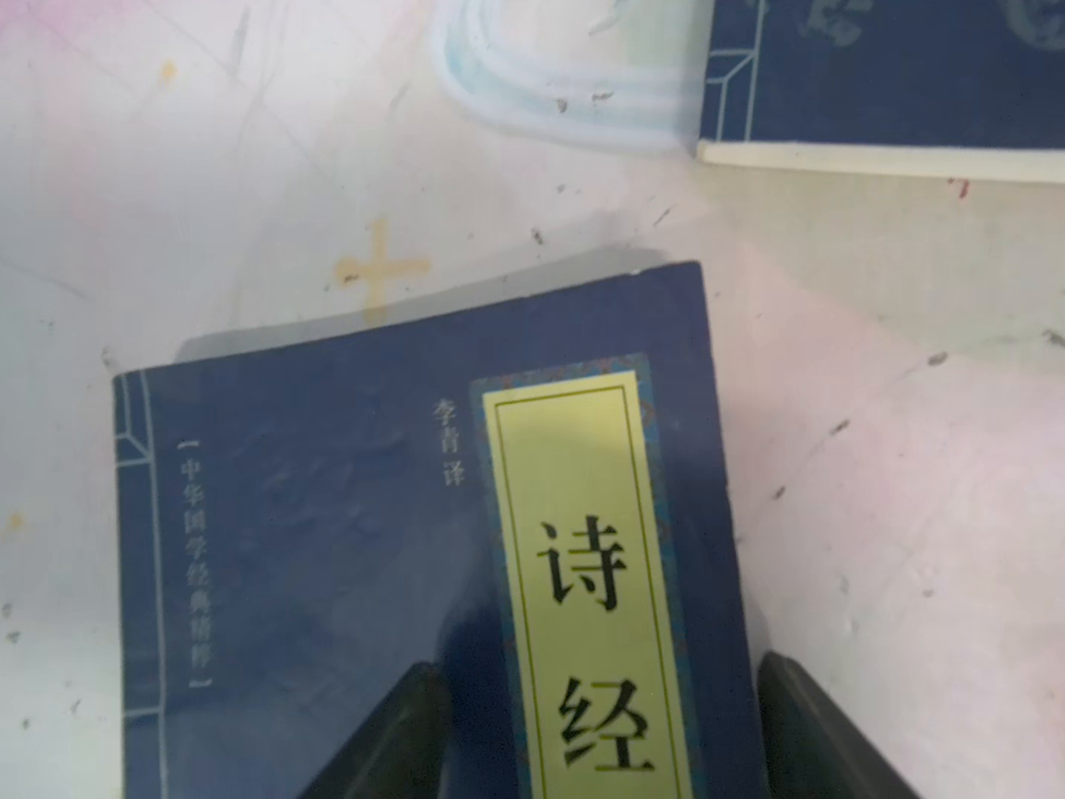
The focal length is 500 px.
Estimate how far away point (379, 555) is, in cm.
9.6
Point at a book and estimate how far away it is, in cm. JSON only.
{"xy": [446, 489], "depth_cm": 9.4}
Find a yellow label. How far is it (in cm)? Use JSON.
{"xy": [604, 723], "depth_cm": 8.8}
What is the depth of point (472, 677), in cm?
9.2
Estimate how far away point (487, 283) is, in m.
0.110
